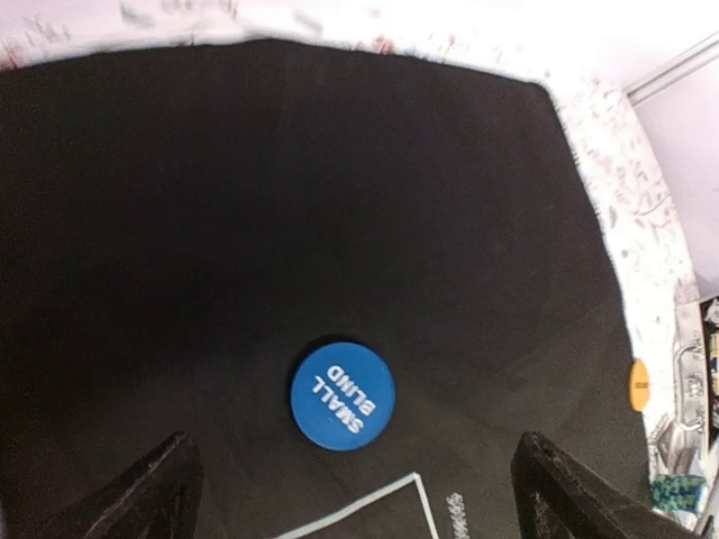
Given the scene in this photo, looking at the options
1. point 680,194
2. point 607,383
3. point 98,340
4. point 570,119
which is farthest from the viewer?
point 680,194

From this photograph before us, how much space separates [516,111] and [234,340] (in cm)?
27.8

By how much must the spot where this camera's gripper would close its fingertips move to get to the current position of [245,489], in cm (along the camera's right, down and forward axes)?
(-4.6, 4.1, 4.2)

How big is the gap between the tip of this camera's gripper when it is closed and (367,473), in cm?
8.0

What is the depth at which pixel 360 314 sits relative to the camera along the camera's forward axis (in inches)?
7.02

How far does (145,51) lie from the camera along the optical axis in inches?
6.36

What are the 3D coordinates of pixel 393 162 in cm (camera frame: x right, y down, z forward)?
(2.2, -5.8, 21.0)

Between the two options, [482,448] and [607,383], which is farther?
[607,383]

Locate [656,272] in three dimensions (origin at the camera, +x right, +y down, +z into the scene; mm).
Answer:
(352, 9, 350)

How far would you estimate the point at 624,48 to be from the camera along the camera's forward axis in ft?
1.195

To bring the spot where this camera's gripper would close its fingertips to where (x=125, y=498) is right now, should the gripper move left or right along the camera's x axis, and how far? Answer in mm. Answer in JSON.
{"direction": "left", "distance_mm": 47}

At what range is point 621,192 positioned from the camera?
0.348 meters

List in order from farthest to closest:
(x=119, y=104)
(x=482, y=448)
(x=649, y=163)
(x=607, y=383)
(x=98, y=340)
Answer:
(x=649, y=163)
(x=607, y=383)
(x=482, y=448)
(x=119, y=104)
(x=98, y=340)

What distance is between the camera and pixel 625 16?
0.291 m

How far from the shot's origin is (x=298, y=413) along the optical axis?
15.2 cm

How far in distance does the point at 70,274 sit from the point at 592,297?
1.118 ft

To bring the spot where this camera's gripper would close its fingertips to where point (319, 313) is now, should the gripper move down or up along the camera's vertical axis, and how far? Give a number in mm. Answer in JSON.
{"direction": "up", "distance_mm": 30}

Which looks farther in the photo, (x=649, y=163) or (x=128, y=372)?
(x=649, y=163)

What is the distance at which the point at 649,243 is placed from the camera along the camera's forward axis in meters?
0.358

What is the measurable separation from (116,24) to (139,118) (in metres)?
0.073

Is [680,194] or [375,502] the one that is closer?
[375,502]

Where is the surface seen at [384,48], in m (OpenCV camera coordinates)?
(0.021, -0.148, 0.235)

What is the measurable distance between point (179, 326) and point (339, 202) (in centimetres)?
9.6

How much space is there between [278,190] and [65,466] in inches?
6.10

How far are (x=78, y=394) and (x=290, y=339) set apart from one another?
9.4cm

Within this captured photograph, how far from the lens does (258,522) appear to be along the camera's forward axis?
0.437 feet

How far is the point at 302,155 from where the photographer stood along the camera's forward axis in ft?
0.610
